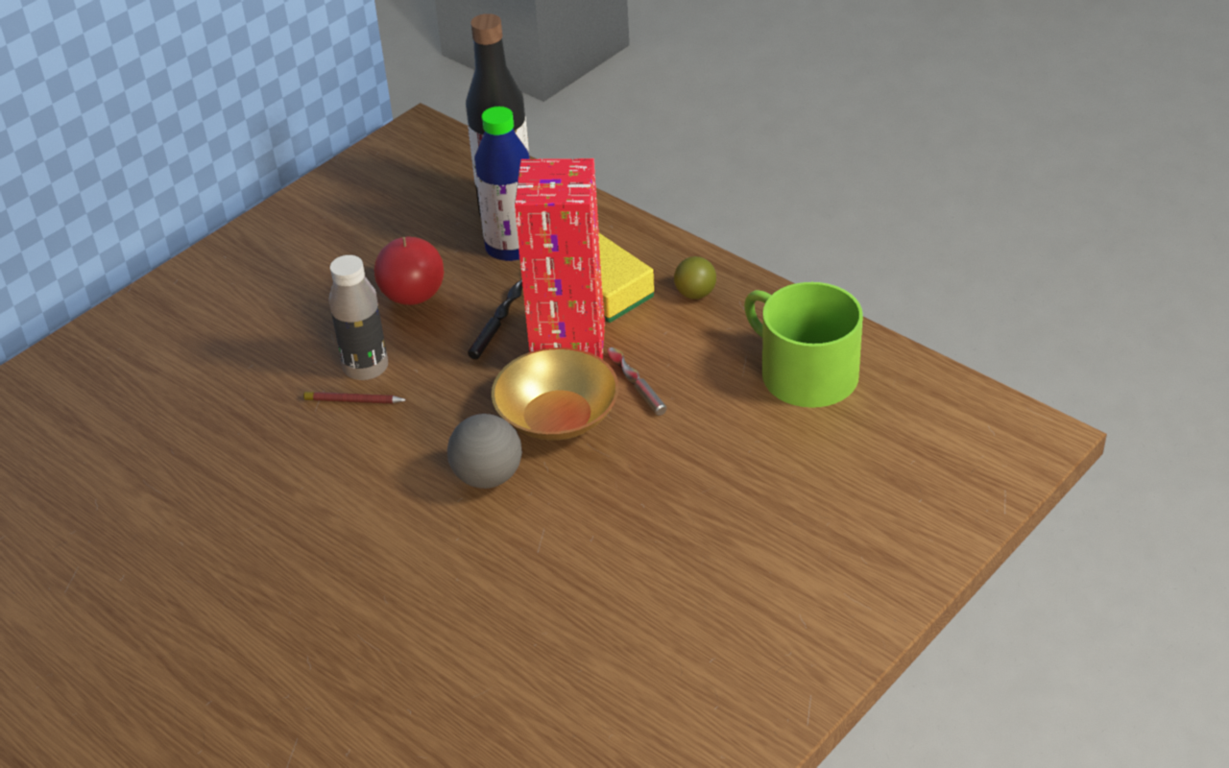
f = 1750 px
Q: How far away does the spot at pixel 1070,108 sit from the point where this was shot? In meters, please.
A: 3.59m
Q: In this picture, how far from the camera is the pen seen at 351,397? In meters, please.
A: 1.67m
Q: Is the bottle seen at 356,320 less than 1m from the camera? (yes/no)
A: No
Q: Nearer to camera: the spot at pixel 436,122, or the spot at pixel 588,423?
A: The spot at pixel 588,423
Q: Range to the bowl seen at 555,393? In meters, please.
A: 1.67m
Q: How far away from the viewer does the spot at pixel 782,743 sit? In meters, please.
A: 1.37m
